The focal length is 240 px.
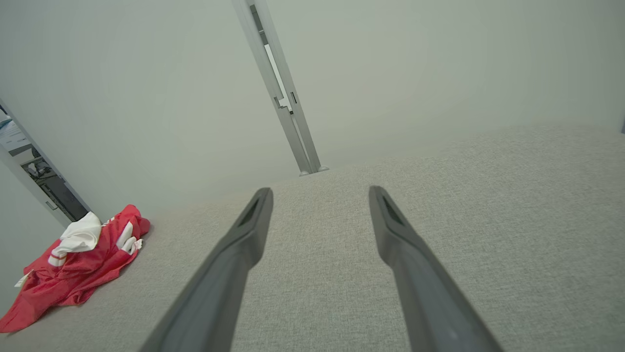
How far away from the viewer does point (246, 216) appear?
0.092 meters

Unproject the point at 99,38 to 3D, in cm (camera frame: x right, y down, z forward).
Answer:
(-63.4, -41.1, 69.2)

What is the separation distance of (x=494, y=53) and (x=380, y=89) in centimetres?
30.3

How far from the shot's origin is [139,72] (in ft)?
2.396

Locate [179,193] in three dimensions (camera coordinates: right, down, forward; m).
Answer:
(-0.512, 0.071, 0.935)

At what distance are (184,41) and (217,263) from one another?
2.642 feet

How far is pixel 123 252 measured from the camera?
1.370 feet

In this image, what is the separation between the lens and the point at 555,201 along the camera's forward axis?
25.1 centimetres

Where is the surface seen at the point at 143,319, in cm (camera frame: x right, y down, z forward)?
(-20.8, 18.0, 29.1)

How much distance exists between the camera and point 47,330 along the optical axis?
13.25 inches

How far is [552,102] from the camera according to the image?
2.138ft

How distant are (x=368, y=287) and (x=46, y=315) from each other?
0.529m

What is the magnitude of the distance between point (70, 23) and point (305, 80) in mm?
729

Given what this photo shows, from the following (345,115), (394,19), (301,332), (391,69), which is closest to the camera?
(301,332)

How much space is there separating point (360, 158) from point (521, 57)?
1.654 feet

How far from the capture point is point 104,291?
14.57 inches

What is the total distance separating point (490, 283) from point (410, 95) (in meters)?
0.594

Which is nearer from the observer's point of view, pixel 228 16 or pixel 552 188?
pixel 552 188

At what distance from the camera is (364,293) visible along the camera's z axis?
0.230 metres

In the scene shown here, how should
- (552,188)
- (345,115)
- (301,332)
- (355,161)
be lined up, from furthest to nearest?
(355,161) > (345,115) > (552,188) > (301,332)

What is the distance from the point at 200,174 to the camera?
88.6 centimetres

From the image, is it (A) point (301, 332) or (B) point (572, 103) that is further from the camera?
(B) point (572, 103)

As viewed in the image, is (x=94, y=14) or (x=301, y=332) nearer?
(x=301, y=332)
